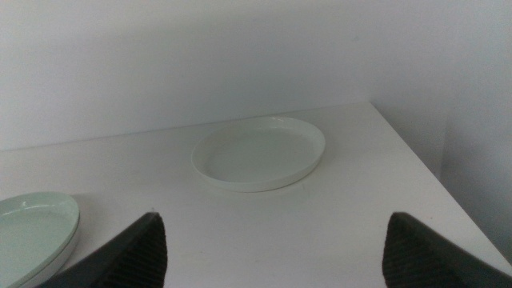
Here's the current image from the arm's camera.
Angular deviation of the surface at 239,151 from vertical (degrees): 89
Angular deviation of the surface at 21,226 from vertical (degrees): 87
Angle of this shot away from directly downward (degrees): 61
